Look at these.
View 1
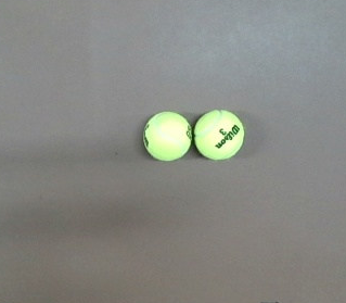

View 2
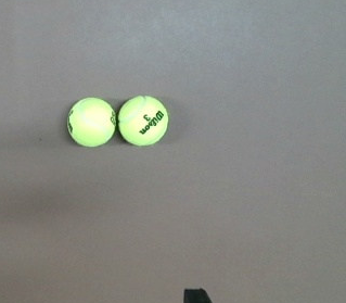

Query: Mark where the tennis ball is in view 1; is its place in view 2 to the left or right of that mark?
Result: left
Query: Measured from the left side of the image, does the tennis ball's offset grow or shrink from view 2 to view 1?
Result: grow
